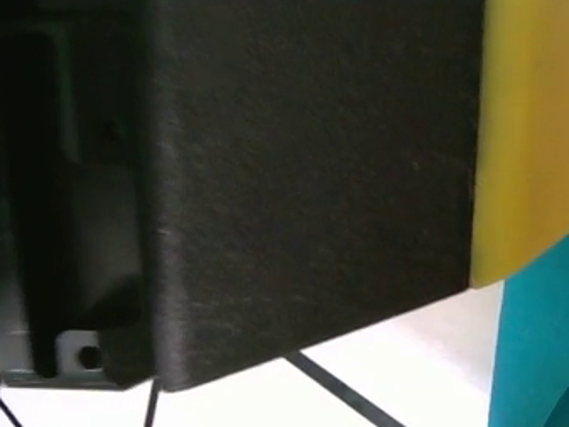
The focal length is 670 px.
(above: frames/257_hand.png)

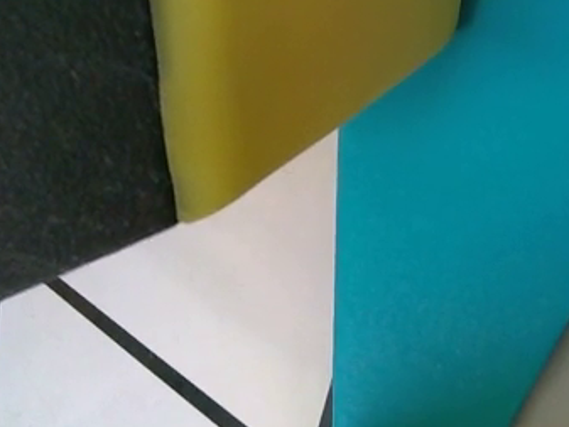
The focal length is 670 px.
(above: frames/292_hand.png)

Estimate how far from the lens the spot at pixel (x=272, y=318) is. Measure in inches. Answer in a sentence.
From the viewpoint of this photo, the spot at pixel (x=272, y=318) is 4.0 inches away.

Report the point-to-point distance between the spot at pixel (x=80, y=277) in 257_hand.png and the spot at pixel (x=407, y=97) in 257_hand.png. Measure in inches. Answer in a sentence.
The distance separating the spot at pixel (x=80, y=277) in 257_hand.png and the spot at pixel (x=407, y=97) in 257_hand.png is roughly 1.8 inches.

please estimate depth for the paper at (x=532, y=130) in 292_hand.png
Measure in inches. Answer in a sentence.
Along the camera's viewing axis, the paper at (x=532, y=130) in 292_hand.png is 2.7 inches out.

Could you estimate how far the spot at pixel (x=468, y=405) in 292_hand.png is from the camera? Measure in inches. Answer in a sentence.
The estimated depth of the spot at pixel (x=468, y=405) in 292_hand.png from the camera is 3.1 inches.

